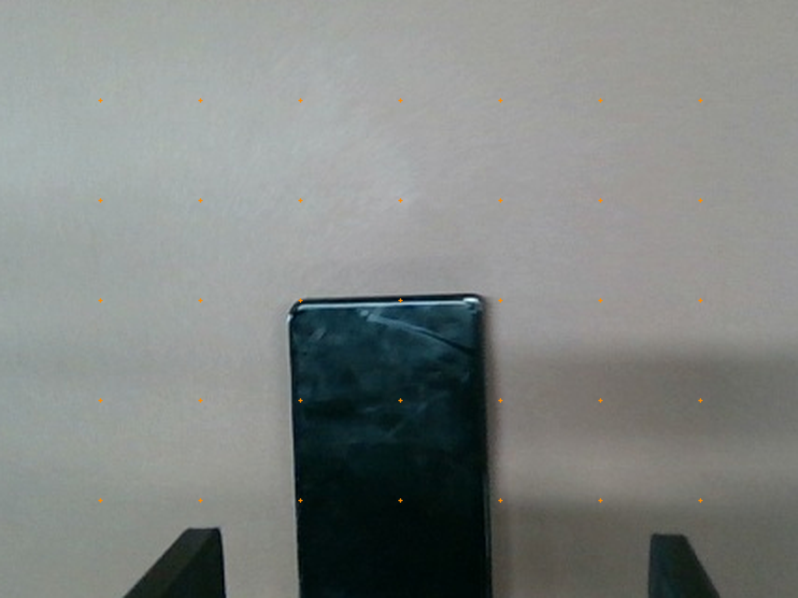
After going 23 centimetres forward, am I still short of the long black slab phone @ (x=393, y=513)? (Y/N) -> N.
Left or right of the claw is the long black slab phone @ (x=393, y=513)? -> Left.
